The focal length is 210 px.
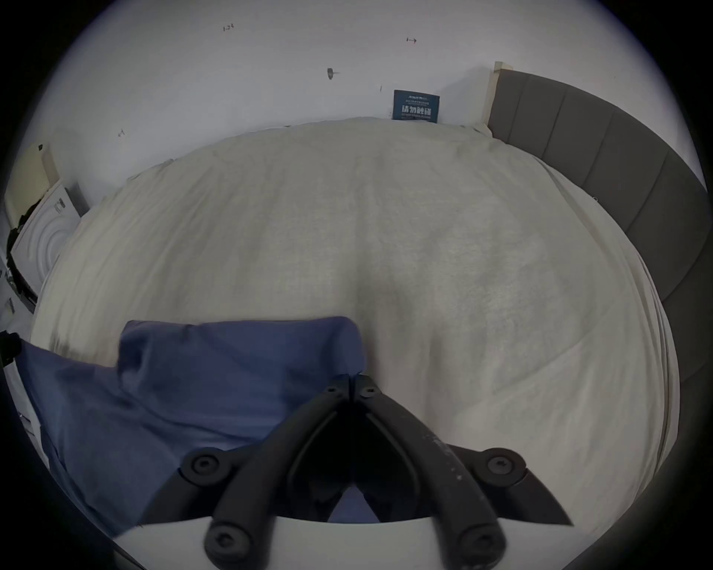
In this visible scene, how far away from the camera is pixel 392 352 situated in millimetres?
121

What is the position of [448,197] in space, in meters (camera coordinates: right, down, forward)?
(0.107, -0.102, 0.217)

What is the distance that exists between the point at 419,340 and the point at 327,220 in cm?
13.5

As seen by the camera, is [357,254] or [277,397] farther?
[357,254]

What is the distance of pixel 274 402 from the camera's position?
103mm

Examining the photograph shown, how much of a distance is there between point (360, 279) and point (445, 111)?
86.2 centimetres

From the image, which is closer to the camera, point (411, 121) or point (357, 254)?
point (357, 254)

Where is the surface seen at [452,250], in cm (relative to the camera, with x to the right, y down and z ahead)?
(8.1, -3.0, 16.7)

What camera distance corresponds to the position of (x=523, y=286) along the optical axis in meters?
0.144

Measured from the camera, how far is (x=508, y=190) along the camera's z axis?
24.1 centimetres

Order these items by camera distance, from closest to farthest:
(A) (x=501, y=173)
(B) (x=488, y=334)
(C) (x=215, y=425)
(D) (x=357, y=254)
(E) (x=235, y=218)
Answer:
(C) (x=215, y=425) < (B) (x=488, y=334) < (D) (x=357, y=254) < (E) (x=235, y=218) < (A) (x=501, y=173)

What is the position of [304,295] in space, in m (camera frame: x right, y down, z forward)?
(-0.036, 0.007, 0.144)

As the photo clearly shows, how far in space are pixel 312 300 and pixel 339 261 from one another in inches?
1.51

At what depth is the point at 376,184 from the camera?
23.2 centimetres

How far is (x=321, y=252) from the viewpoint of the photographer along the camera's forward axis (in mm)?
167

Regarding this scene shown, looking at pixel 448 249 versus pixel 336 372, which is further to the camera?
pixel 448 249

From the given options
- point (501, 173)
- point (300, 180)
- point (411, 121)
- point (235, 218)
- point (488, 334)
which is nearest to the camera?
point (488, 334)

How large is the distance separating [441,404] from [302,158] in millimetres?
364

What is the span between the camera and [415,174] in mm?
250

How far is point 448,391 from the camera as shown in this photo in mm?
106

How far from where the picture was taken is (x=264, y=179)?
0.257 meters

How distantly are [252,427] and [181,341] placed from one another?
8.4cm

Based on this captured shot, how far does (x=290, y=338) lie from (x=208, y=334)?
0.063m
